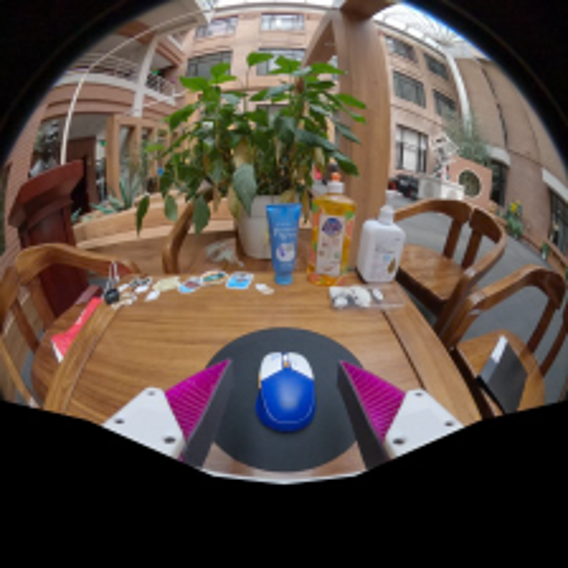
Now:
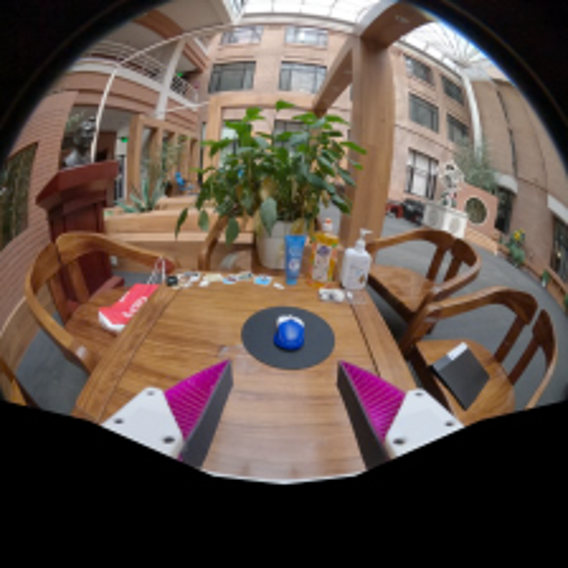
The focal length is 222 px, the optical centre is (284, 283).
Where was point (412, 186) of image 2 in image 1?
[402, 161]
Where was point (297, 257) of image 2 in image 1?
[290, 240]
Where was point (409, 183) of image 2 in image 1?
[399, 158]
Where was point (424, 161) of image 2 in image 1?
[413, 135]
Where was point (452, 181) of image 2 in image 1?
[445, 153]
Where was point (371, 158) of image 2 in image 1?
[366, 123]
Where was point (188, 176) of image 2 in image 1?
hidden
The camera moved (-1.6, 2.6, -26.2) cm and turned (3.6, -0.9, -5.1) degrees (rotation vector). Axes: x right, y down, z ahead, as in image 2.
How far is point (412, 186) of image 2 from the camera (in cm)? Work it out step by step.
Match in image 1: (402, 161)
Lens distortion: too large to triangulate
Estimated depth: about 584.3 cm
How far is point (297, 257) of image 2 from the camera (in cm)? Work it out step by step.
Match in image 1: (290, 240)
Lens distortion: small
Corrected for the turn = (290, 240) rotated by (-3.6, 0.9, 5.1) degrees = (297, 255)
Parallax in y = 255 - 257 = -2 px, too small to triangulate
Estimated depth: about 67.5 cm
